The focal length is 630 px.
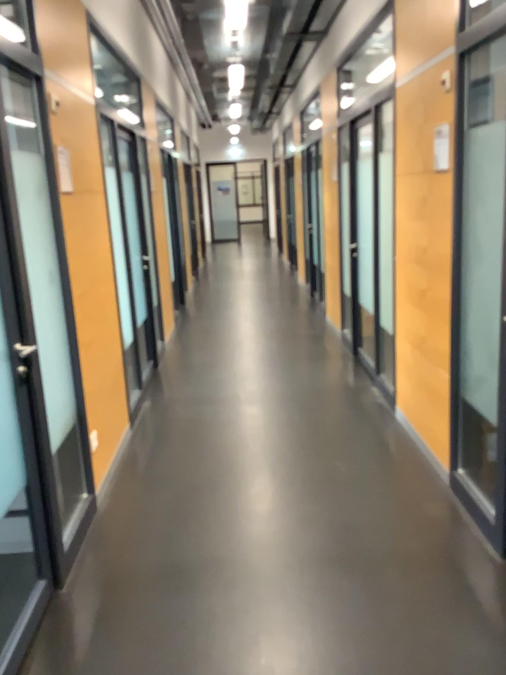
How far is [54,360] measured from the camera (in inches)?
106

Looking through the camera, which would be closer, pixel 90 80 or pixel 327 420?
pixel 90 80

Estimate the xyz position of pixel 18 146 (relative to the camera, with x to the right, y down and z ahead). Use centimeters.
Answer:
(-94, -77, 251)

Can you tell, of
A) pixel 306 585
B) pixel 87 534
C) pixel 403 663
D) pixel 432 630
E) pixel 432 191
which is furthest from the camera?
pixel 432 191

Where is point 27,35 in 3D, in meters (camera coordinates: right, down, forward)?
(-0.94, -1.26, 2.60)

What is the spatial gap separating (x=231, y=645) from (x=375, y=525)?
0.98m

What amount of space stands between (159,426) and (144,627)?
6.86 ft

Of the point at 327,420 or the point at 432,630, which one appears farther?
the point at 327,420

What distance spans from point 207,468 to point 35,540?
1.35m

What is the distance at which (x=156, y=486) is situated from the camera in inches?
135

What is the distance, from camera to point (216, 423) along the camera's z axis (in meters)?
4.30

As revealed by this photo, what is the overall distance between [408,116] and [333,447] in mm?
1958

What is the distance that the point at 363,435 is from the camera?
13.0 feet

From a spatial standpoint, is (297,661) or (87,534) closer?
(297,661)

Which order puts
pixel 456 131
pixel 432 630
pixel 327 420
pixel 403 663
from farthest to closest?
1. pixel 327 420
2. pixel 456 131
3. pixel 432 630
4. pixel 403 663

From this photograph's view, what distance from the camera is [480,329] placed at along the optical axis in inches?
103

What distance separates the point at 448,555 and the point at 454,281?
1222 mm

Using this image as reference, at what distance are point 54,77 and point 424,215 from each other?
2008mm

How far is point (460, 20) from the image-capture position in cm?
269

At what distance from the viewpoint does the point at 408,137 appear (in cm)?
351

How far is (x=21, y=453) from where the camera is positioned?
2212 mm

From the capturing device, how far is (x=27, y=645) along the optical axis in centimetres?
220

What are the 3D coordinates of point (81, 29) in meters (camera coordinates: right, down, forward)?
(-0.96, -1.72, 3.47)
